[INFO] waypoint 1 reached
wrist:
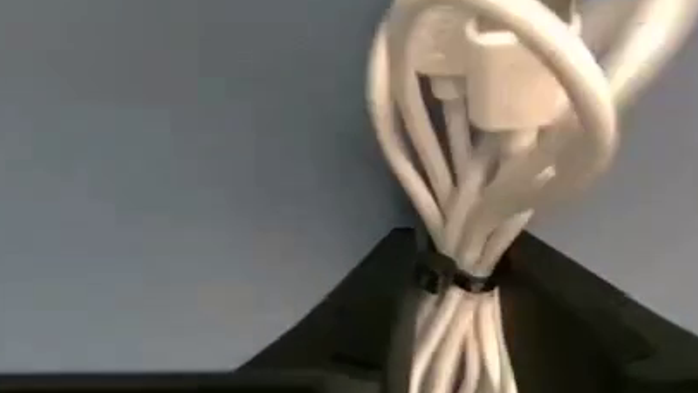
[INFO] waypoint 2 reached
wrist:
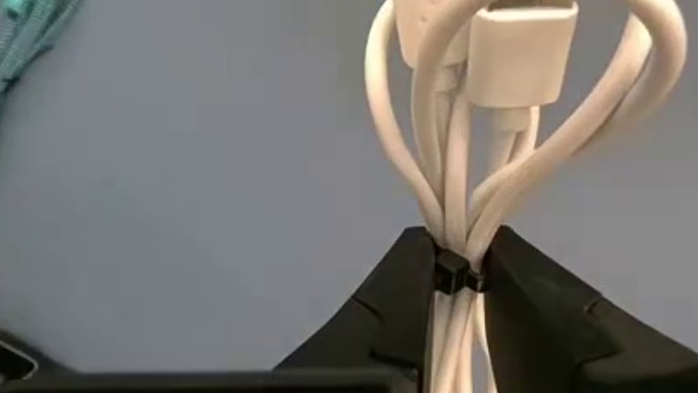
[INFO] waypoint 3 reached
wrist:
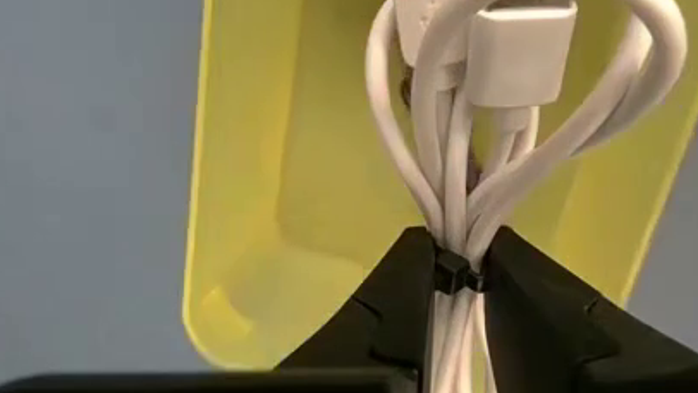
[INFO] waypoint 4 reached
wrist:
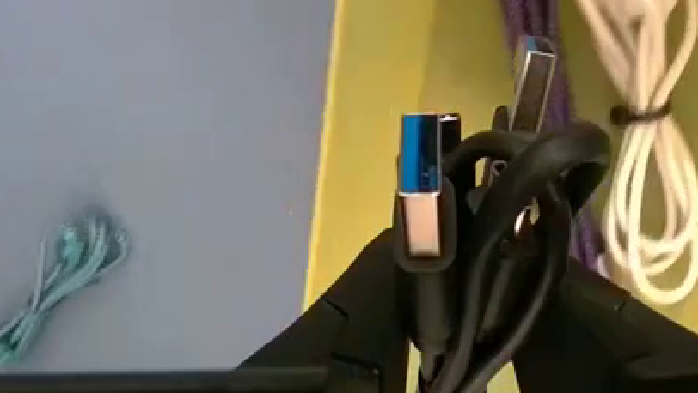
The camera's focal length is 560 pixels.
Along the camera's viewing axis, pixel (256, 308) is 0.285 metres out.
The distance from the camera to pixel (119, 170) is 0.290 metres.
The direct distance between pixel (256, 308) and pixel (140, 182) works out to 0.084 metres.
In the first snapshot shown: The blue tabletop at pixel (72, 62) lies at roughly 0.098 metres from the camera.
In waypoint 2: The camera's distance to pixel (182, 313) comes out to 0.349 metres.
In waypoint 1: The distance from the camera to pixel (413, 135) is 0.089 metres.
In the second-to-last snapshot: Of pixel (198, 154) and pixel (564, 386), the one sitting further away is pixel (198, 154).
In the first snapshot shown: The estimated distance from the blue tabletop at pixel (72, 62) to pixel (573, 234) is 0.100 metres.
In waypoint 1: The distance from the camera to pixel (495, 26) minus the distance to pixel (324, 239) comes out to -0.042 metres.
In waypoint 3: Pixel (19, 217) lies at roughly 0.266 metres from the camera.
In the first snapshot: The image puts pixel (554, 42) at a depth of 0.072 metres.
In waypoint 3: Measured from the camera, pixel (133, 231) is 0.256 metres away.
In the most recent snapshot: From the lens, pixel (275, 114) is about 0.237 metres away.
